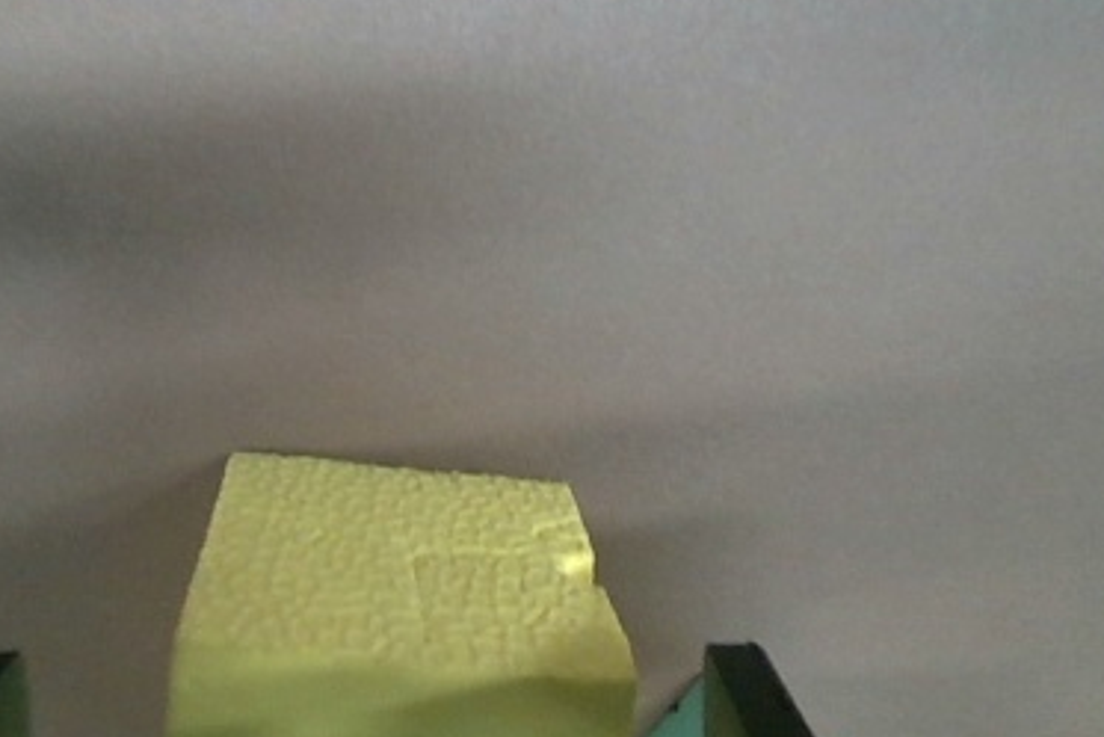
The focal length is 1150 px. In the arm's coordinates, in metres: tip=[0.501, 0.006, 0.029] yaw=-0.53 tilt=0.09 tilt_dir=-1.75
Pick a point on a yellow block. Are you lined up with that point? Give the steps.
Yellow block: pixel (398, 700)
Spot straight below the gripper: (369, 661)
Gap right in the image ≈ 0.004 m
Gap up in the image ≈ 0.011 m, after correcting for the viewing angle (in raw pixels, the point is below the landing spot)
Image right, in the arm's axes = (cos(yaw), sin(yaw)) = (cos(-0.53), sin(-0.53)) = (0.863, -0.506)
Image up, in the arm's axes = (-sin(yaw), cos(yaw)) = (0.506, 0.863)
Move = gap right * image right + gap up * image up = 0.004 * (0.863, -0.506) + 0.011 * (0.506, 0.863) = (0.009, 0.007) m
New position = tip + move = (0.501, 0.006) + (0.009, 0.007) = (0.510, 0.013) m
Distance to move = sqrt(0.009^2 + 0.007^2) = 0.011 m
Lined up (within 0.02 m)? 0.011 < 0.02, so yes
